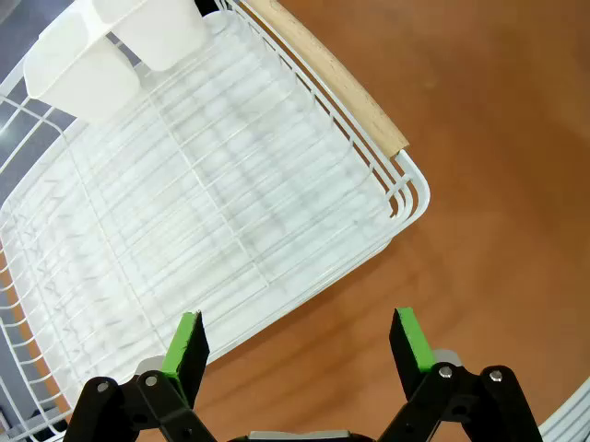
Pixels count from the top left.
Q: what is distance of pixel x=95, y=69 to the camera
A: Around 0.208 m.
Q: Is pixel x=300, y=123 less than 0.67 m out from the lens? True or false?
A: true
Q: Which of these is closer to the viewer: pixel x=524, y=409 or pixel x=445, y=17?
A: That's pixel x=524, y=409.
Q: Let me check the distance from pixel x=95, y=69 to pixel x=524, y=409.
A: Roughly 0.317 m in a straight line.
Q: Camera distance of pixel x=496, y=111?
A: Roughly 0.285 m.
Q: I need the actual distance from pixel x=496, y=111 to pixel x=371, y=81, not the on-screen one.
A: It's about 0.134 m.
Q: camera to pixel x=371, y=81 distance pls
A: Pixel x=371, y=81 sits about 0.302 m away.
